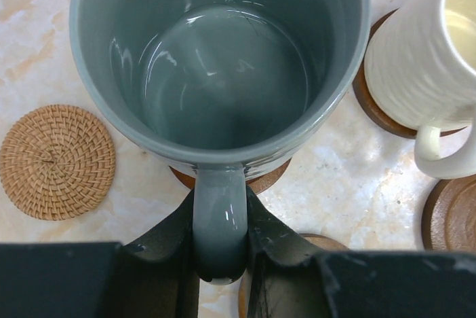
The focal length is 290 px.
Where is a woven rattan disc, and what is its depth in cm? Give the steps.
Location: (56, 157)
Endpoints: (56, 105), (56, 219)
Size in the image = 219 − 105 = 114 px
Actual size ≈ 9.5 cm
Depth = focal length × actual size / size in the image = 290 × 9.5 / 114 = 24.2 cm
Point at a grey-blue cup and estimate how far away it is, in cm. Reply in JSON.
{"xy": [216, 70], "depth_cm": 17.1}
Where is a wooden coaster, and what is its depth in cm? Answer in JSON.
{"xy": [464, 210], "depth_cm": 22.4}
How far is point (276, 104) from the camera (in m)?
0.168
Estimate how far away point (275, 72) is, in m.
0.168
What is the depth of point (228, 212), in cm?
9.6
